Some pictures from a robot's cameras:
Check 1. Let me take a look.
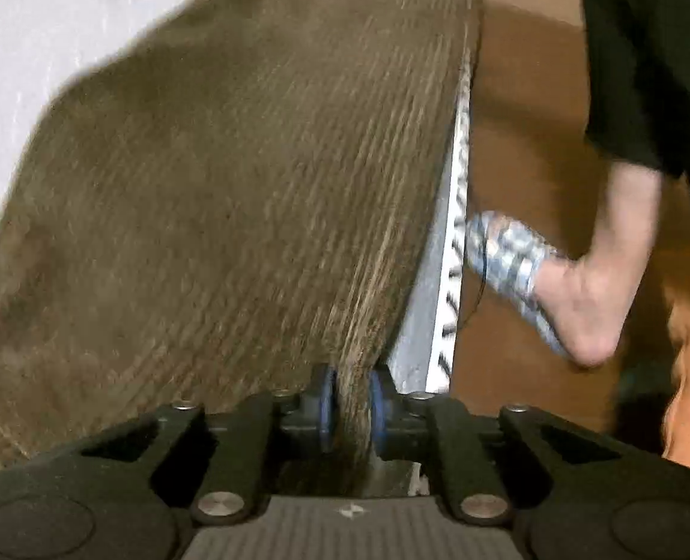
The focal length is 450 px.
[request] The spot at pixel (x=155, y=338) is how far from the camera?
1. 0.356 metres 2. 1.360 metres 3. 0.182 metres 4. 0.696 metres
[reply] 3. 0.182 metres
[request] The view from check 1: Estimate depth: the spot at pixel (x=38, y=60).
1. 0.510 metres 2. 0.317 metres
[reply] 2. 0.317 metres
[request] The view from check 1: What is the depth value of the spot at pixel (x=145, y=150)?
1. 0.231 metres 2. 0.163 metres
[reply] 1. 0.231 metres
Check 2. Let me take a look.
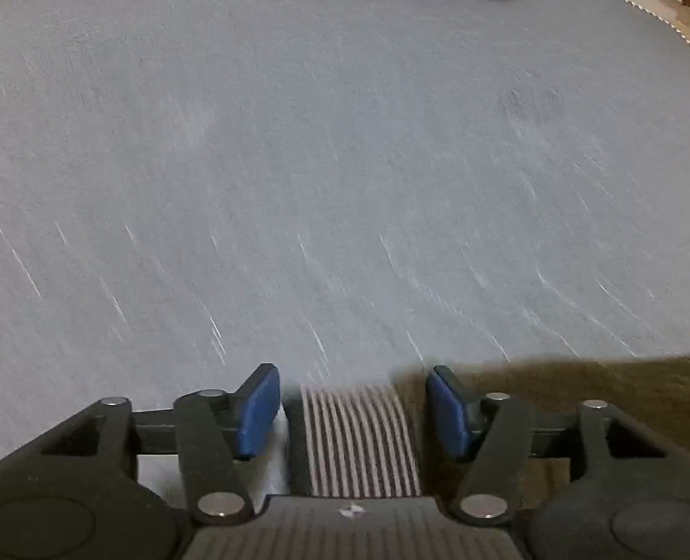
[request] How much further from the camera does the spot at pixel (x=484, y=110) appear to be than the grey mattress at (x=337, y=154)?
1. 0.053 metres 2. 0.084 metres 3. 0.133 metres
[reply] 2. 0.084 metres
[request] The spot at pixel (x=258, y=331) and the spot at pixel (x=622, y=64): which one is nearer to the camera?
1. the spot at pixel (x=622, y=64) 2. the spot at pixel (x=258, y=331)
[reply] 2. the spot at pixel (x=258, y=331)
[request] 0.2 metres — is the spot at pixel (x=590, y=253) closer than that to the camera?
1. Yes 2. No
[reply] 2. No
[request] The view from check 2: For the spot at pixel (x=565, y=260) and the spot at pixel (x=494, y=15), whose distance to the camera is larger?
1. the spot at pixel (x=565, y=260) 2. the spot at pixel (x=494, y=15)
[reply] 2. the spot at pixel (x=494, y=15)
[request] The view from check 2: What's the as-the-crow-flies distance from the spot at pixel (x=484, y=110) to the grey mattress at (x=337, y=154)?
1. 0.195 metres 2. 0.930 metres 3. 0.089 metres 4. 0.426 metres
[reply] 1. 0.195 metres
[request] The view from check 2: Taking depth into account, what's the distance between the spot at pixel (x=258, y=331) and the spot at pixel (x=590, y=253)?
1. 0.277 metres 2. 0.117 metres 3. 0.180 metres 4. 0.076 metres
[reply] 1. 0.277 metres
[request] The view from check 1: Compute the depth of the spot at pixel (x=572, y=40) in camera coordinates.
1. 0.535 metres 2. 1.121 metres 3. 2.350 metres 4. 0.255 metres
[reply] 2. 1.121 metres
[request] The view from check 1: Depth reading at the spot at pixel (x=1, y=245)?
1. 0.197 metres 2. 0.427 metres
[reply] 1. 0.197 metres
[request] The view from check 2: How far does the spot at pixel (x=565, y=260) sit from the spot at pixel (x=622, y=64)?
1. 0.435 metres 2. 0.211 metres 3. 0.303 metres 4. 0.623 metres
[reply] 4. 0.623 metres
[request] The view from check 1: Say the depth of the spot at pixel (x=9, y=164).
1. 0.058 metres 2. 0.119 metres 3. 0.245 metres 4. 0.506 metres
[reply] 3. 0.245 metres
